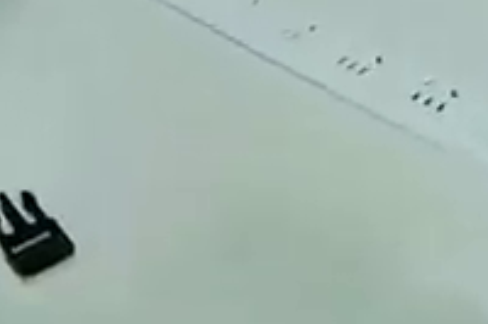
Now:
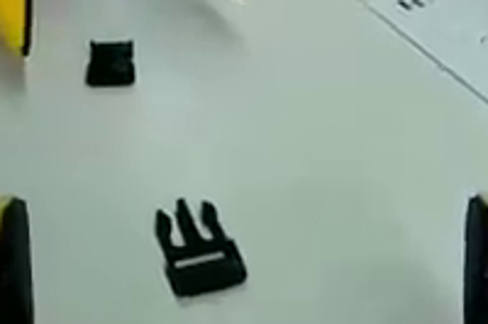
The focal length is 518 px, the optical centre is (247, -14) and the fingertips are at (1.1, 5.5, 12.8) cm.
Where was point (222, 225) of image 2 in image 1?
[42, 208]
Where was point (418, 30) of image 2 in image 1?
[193, 4]
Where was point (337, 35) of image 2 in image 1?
[120, 21]
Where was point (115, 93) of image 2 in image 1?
out of view
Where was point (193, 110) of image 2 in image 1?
[0, 114]
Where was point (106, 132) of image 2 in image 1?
out of view
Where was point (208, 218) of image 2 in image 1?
[29, 204]
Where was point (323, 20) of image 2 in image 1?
[106, 9]
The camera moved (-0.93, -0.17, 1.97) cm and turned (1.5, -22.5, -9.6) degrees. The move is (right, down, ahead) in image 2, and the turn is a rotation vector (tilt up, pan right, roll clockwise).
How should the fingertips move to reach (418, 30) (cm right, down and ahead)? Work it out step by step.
Same point in image 1: (193, 4)
Lens distortion: too large to triangulate
Depth ≈ 26.9 cm
Right of the camera ≈ 9.3 cm
Down from the camera ≈ 2.4 cm
Offset = (right, down, depth) - fingertips = (9.3, 2.4, 26.9) - (1.1, 5.5, 12.8) = (8.2, -3.1, 14.1) cm
Would the fingertips close on that exact spot? no
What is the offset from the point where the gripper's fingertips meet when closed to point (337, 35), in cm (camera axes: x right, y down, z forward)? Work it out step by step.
Same point in image 1: (120, 21)
Lens distortion: too large to triangulate
Depth ≈ 25.9 cm
Right of the camera = (x - centre x) × depth / focal length = (337 - 247) × 25.9 / 518 = 4.5 cm
Down from the camera = (y - centre y) × depth / focal length = (35 - (-14)) × 25.9 / 518 = 2.4 cm
Offset = (right, down, depth) - fingertips = (4.5, 2.4, 25.9) - (1.1, 5.5, 12.8) = (3.4, -3.1, 13.1) cm
Would the fingertips close on that exact spot? no
